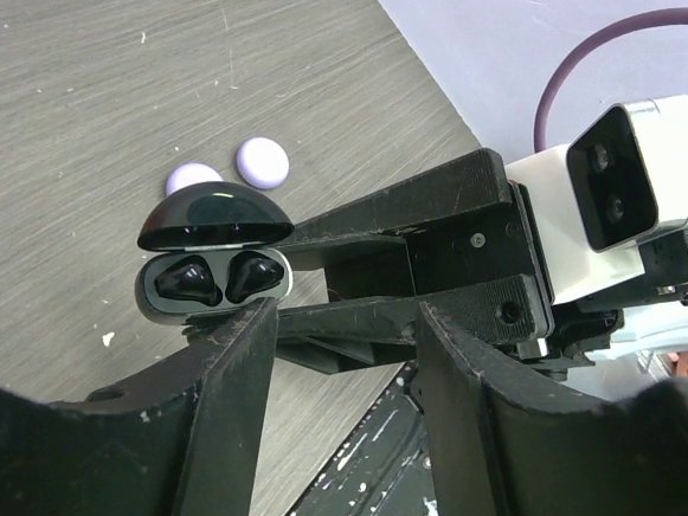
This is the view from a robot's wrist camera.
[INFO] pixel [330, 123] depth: 506 millimeters.
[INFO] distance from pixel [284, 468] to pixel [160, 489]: 338 millimeters.
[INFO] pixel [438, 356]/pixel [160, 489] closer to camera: Pixel [160, 489].
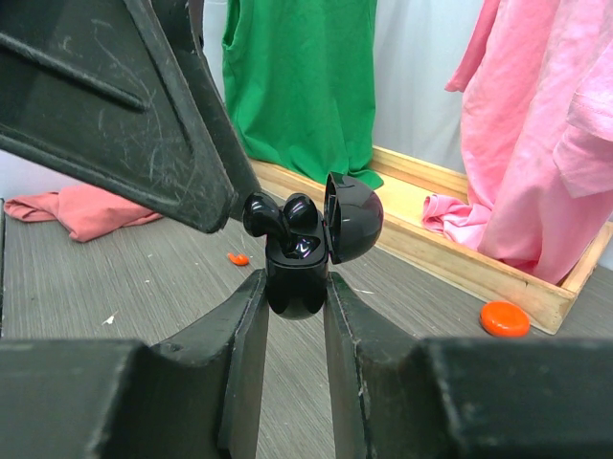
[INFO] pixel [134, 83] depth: 95 millimeters.
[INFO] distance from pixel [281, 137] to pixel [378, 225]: 601 millimeters.
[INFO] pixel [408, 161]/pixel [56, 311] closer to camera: Pixel [56, 311].
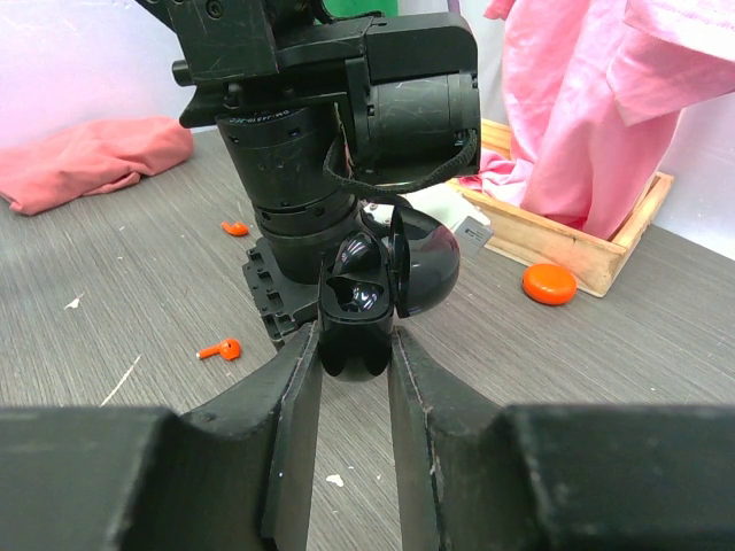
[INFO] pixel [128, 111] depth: 679 millimeters.
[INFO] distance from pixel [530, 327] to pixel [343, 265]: 312 millimeters.
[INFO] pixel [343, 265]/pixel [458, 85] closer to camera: Pixel [343, 265].
